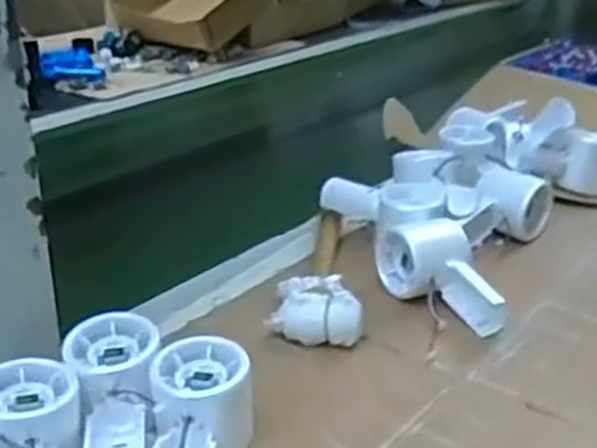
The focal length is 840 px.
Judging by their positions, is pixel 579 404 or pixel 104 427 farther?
pixel 579 404

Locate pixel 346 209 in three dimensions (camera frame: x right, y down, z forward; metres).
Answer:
(0.045, -0.014, 0.779)

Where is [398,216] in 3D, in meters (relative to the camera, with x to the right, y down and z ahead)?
(0.087, -0.006, 0.729)

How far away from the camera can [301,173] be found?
76.17 inches

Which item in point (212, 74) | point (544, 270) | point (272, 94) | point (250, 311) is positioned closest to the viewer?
point (250, 311)

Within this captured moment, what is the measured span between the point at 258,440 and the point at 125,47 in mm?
1004

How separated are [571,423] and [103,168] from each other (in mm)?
1094

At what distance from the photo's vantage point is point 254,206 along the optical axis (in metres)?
1.777

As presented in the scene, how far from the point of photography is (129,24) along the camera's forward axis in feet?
4.575

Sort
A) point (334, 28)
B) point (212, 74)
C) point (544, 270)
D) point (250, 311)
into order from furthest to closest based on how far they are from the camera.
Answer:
1. point (334, 28)
2. point (212, 74)
3. point (544, 270)
4. point (250, 311)

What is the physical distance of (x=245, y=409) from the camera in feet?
1.690

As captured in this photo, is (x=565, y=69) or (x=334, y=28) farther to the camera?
(x=334, y=28)

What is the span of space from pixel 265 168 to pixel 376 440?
129.8 cm

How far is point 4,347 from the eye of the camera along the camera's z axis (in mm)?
562

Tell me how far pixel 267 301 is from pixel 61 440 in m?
0.220

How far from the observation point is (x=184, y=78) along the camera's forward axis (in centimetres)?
131.2

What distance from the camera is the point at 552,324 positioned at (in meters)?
0.668

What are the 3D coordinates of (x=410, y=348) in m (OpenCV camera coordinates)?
(0.083, 0.093, 0.627)

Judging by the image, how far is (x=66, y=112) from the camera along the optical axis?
1.146 m

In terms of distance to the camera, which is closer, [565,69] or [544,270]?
[544,270]

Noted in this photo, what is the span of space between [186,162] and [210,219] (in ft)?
0.428

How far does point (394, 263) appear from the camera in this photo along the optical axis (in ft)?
2.279

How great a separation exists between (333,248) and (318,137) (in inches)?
49.45
